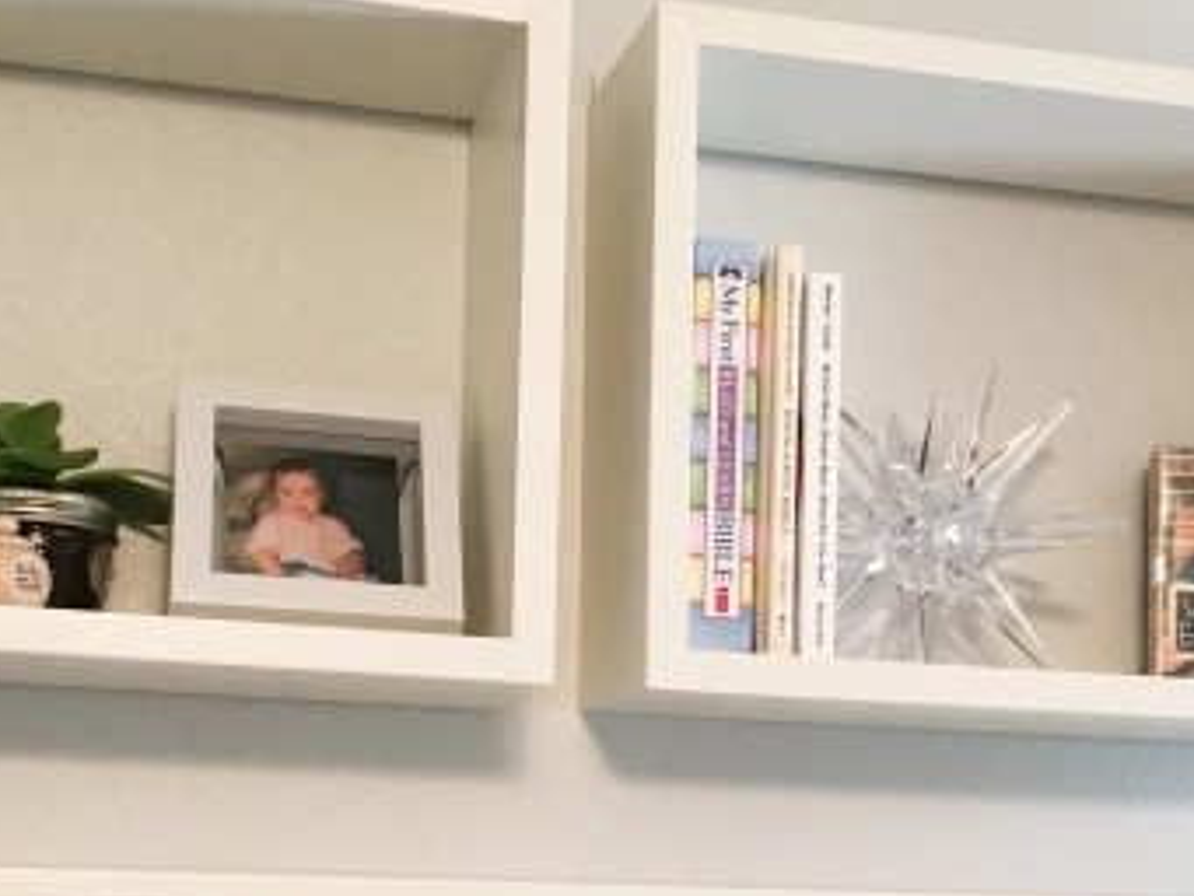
Q1. How far into the scene is the baby photo in frame near (316, 505), counting from the camera? Report lengths in meters.
A1. Approximately 1.63m.

Q2. Estimate the baby photo in frame near (316, 505)'s real width, not how big it looks in the image. Report lengths in meters.
A2. Best guess: 0.13m.

Q3. Tell me how wide the clear crystal star ornament near (943, 537) is. Report lengths in meters.
A3. Probably around 0.14m.

Q4. How much is the distance from the clear crystal star ornament near (943, 537) to the baby photo in frame near (316, 505)? Report lengths in meters.
A4. Approximately 0.31m.

Q5. Along the viewing direction, how far away is the clear crystal star ornament near (943, 537)? Report lengths in meters.
A5. I'd estimate 1.75m.

